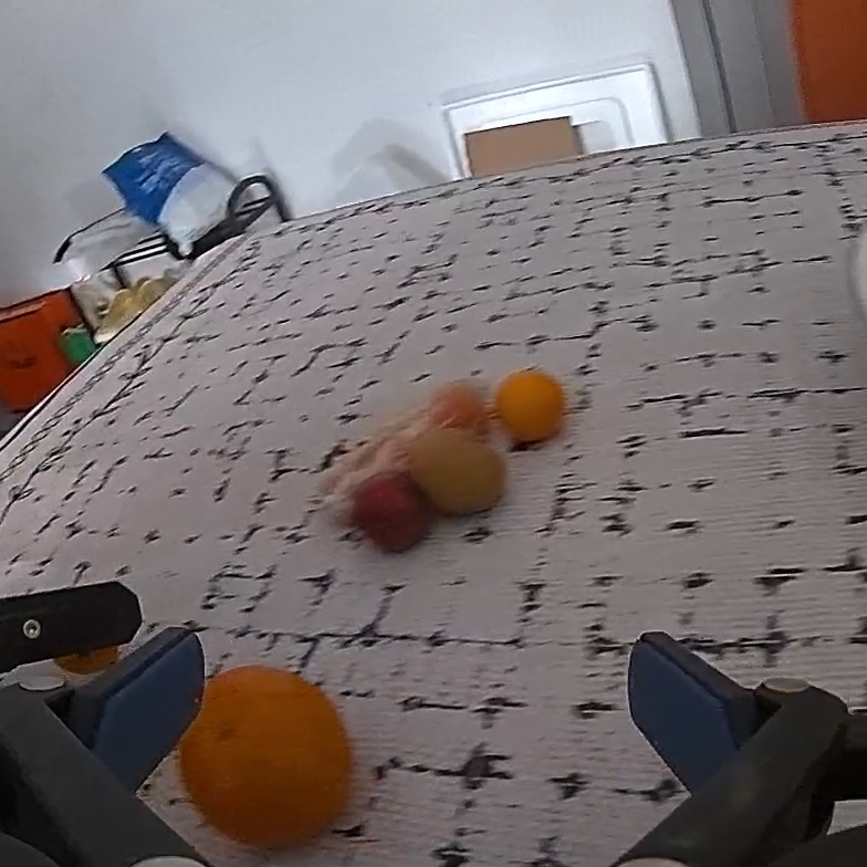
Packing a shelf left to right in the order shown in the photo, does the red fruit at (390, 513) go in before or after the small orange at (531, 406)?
before
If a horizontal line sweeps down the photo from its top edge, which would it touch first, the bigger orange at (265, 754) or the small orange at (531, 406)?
the small orange
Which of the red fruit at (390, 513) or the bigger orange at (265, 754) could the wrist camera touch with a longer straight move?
the red fruit
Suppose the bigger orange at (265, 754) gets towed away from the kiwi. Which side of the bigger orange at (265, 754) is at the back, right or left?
right
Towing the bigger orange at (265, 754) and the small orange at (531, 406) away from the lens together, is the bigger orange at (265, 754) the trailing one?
yes
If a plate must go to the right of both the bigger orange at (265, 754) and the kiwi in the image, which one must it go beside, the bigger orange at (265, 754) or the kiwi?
the kiwi
